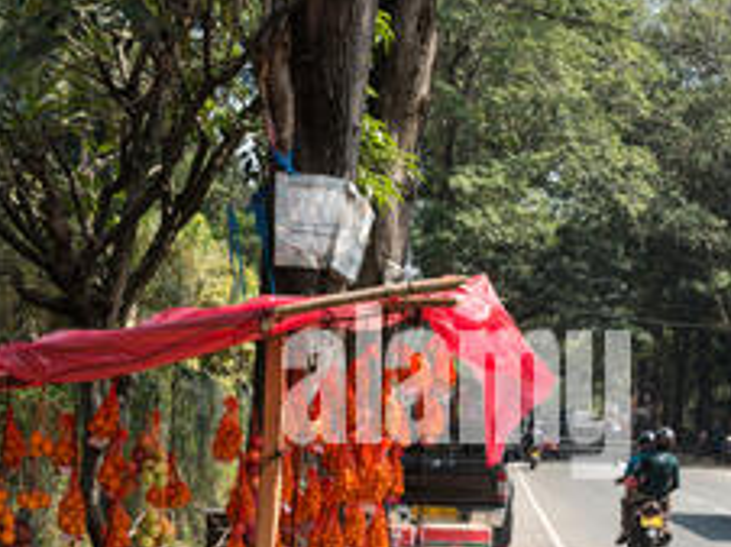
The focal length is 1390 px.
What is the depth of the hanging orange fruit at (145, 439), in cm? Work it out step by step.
Endpoints: (159, 409), (140, 463)
Actual span ≈ 36.2 cm
Span in the image = √((159 - 140)² + (463 - 409)²) = 57 px
Distance = focal length × actual span / span in the image = 1390 × 36.2 / 57 = 882.8 cm
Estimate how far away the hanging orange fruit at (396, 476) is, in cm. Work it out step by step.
Endpoints: (395, 443), (395, 503)
Actual span ≈ 37.6 cm
Span in the image = 503 - 443 = 60 px
Distance = focal length × actual span / span in the image = 1390 × 37.6 / 60 = 871.1 cm
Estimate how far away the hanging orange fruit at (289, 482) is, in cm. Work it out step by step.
Endpoints: (290, 450), (289, 513)
Actual span ≈ 39.9 cm
Span in the image = √((290 - 289)² + (513 - 450)²) = 63 px
Distance = focal length × actual span / span in the image = 1390 × 39.9 / 63 = 880.3 cm
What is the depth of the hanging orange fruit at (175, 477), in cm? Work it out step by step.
Endpoints: (169, 451), (181, 508)
Actual span ≈ 36.8 cm
Span in the image = √((181 - 169)² + (508 - 451)²) = 58 px
Distance = focal length × actual span / span in the image = 1390 × 36.8 / 58 = 881.9 cm
